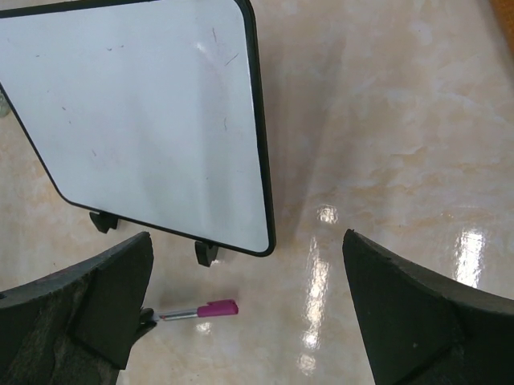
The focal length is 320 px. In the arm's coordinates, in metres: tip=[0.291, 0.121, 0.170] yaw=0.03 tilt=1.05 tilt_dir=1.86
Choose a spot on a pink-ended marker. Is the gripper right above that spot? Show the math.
Pink-ended marker: at (227, 306)
Spot straight below the gripper: (319, 236)
Offset right in the image: about -0.085 m
Offset up in the image: about -0.068 m
Image right, in the arm's axes = (cos(yaw), sin(yaw)) = (cos(0.03), sin(0.03)) = (1.000, 0.030)
Image up, in the arm's axes = (-sin(yaw), cos(yaw)) = (-0.030, 1.000)
Move = offset right * image right + offset up * image up = -0.085 * (1.000, 0.030) + (-0.068) * (-0.030, 1.000) = (-0.083, -0.071) m
Goal = tip + move = (0.291, 0.121) + (-0.083, -0.071) = (0.208, 0.050) m
Distance to move = sqrt((-0.083)^2 + (-0.071)^2) = 0.109 m
Lined up (within 0.02 m)? 0.109 >= 0.02, so no
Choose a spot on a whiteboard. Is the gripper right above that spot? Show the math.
Whiteboard: at (134, 96)
Spot straight below the gripper: (319, 236)
Offset right in the image: about -0.118 m
Offset up in the image: about 0.108 m
Image right, in the arm's axes = (cos(yaw), sin(yaw)) = (cos(0.03), sin(0.03)) = (1.000, 0.030)
Image up, in the arm's axes = (-sin(yaw), cos(yaw)) = (-0.030, 1.000)
Move = offset right * image right + offset up * image up = -0.118 * (1.000, 0.030) + 0.108 * (-0.030, 1.000) = (-0.121, 0.104) m
Goal = tip + move = (0.291, 0.121) + (-0.121, 0.104) = (0.170, 0.225) m
Distance to move = sqrt((-0.121)^2 + 0.104^2) = 0.160 m
Lined up (within 0.02 m)? 0.160 >= 0.02, so no
